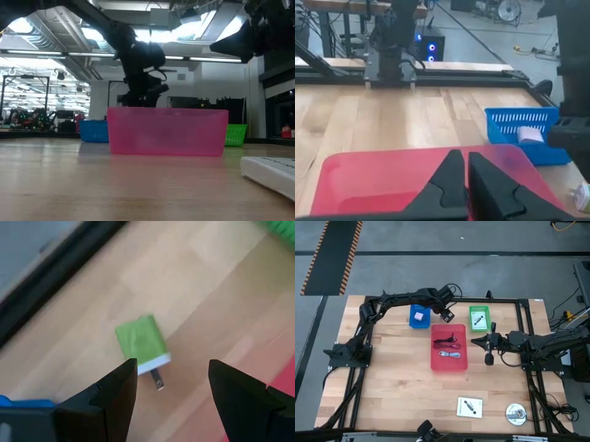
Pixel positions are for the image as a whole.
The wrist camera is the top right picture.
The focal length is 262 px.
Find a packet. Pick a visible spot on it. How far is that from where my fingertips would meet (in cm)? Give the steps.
Where the fingertips would meet: at (475, 167), depth ~ 10.9 cm
Packet: at (530, 135), depth ~ 46.6 cm
Forward = object depth - fingertip depth = 46.6 - 10.9 = 35.7 cm
Right of the fingertips ~ 13.3 cm
Down from the fingertips ~ 0.5 cm
Straight-line distance = sqrt(forward**2 + right**2 + down**2) = sqrt(35.7**2 + 13.3**2 + 0.5**2) = 38.1 cm
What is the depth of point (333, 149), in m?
0.42
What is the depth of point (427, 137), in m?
0.48
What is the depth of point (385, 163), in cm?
33.2
